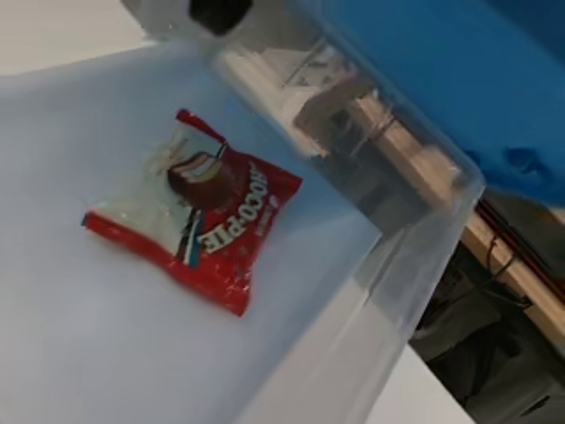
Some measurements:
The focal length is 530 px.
In camera coordinates, point (x=48, y=363) has a depth of thirty-six centimetres.
Measured from the camera, point (x=467, y=235) is one hundred two centimetres away.
By my estimate, point (x=80, y=352) is thirty-seven centimetres from the camera.
Between point (x=97, y=170) and point (x=475, y=242), the greater distance from the camera belongs to point (x=475, y=242).
The z-distance from the camera to point (x=106, y=15) is sixty-seven centimetres.
The distance between the lens and point (x=83, y=408) is thirty-five centimetres.
